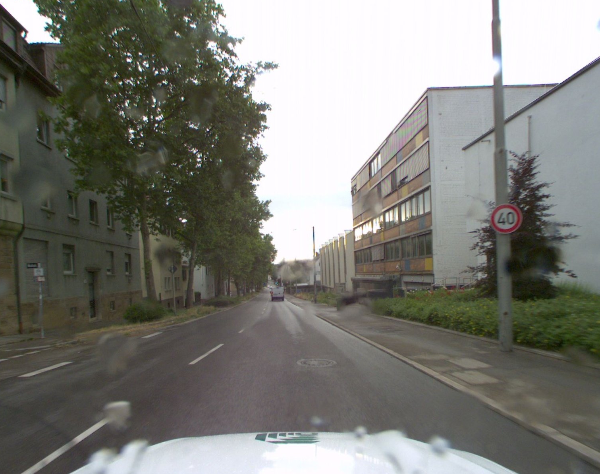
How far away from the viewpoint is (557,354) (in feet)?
23.8

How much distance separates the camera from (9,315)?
1498 cm

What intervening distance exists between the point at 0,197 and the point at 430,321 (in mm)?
16993

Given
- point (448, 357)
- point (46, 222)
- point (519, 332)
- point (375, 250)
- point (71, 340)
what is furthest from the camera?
point (375, 250)

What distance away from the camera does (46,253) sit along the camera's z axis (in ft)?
60.2

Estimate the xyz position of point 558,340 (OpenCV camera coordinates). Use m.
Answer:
(5.02, 2.00, 7.57)

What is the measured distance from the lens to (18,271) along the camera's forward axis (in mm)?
15821

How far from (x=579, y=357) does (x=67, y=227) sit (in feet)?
73.4

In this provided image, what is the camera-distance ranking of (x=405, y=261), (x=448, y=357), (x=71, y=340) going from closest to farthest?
(x=448, y=357) < (x=71, y=340) < (x=405, y=261)

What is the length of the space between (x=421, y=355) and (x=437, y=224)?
23522 mm

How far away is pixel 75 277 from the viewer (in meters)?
20.6

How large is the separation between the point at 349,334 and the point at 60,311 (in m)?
15.3

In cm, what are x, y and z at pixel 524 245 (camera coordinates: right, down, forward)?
(727, 32, 1293)

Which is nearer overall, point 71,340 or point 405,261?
point 71,340

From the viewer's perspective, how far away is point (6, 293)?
15.0 metres

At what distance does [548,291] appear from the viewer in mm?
13153

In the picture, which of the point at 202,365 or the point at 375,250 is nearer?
the point at 202,365

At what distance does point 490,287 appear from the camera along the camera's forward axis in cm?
1390

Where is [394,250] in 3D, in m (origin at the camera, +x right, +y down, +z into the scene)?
(9.33, 1.44, 38.77)

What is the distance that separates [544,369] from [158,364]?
7.19 metres

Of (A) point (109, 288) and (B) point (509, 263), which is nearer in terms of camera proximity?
(B) point (509, 263)

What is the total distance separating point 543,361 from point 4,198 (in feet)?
60.1

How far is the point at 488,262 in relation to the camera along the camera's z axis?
14.3m
